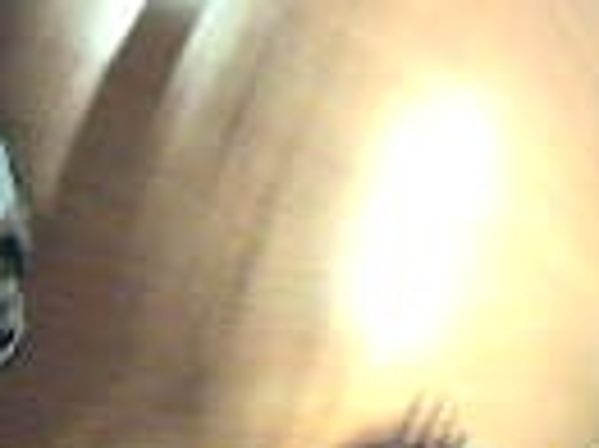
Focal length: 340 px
Question: Quick one: depth of the spot at pixel 518,98?
Options: 7.2 centimetres | 15.7 centimetres | 23.1 centimetres | 10.6 centimetres
Answer: 15.7 centimetres

Question: Quick one: depth of the spot at pixel 596,52?
Options: 39.2 centimetres | 170.0 centimetres | 18.8 centimetres | 81.6 centimetres
Answer: 18.8 centimetres

Question: Quick one: depth of the spot at pixel 308,80?
Options: 11.6 centimetres | 6.8 centimetres
Answer: 11.6 centimetres

Question: Quick one: depth of the spot at pixel 93,381?
Options: 3.5 centimetres | 6.0 centimetres | 10.2 centimetres
Answer: 10.2 centimetres

Question: Quick one: depth of the spot at pixel 198,413?
Options: 8.0 centimetres | 17.2 centimetres | 11.7 centimetres
Answer: 11.7 centimetres

Question: Quick one: depth of the spot at pixel 176,125?
Options: 3.3 centimetres | 4.8 centimetres | 10.3 centimetres | 7.0 centimetres
Answer: 10.3 centimetres

